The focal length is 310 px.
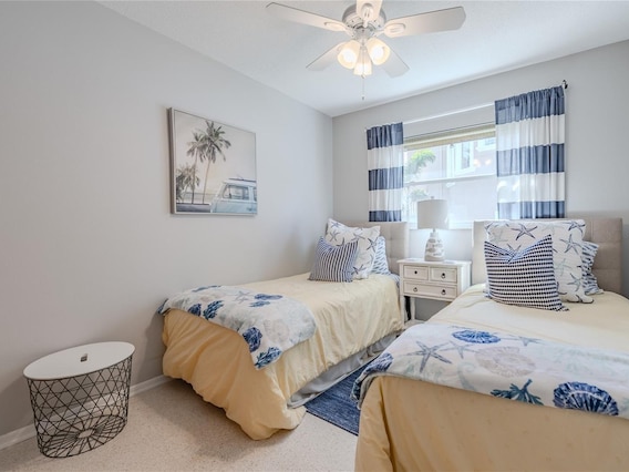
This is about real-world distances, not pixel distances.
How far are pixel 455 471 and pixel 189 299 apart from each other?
5.60 ft

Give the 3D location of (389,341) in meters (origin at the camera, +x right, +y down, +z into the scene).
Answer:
(0.69, 0.97, 2.85)

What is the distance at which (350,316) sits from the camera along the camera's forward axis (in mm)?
2223

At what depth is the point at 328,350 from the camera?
201 cm

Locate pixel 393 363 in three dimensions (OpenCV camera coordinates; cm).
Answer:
(28, 45, 109)

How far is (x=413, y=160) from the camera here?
11.0 feet

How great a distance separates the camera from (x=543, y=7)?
6.27 feet

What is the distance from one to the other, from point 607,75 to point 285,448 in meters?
3.35

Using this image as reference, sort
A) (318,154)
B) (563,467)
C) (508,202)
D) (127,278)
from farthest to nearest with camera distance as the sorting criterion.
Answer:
(318,154), (508,202), (127,278), (563,467)

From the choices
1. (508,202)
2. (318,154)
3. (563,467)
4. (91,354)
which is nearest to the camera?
(563,467)

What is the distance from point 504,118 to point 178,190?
9.13ft

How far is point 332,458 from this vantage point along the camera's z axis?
148 cm

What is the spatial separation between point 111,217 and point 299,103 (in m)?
2.24

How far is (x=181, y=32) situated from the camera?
2201 millimetres

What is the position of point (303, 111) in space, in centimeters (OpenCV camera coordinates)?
(-12, -139, 345)

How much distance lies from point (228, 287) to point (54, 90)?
1.57m

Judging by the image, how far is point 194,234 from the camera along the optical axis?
2445mm

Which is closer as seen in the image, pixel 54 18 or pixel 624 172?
pixel 54 18

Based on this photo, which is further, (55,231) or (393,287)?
(393,287)

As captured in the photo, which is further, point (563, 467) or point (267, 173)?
point (267, 173)

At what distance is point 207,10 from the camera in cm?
196

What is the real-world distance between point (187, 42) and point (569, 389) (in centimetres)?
289

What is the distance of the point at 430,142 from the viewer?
319 cm
